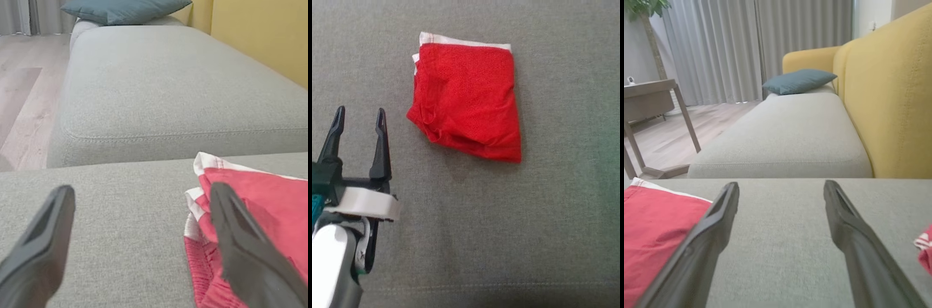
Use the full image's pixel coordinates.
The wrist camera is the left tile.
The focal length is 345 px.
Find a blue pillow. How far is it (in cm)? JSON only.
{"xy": [125, 4], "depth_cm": 155.5}
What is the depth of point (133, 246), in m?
0.28
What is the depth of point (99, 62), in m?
0.90
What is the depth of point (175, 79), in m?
0.72
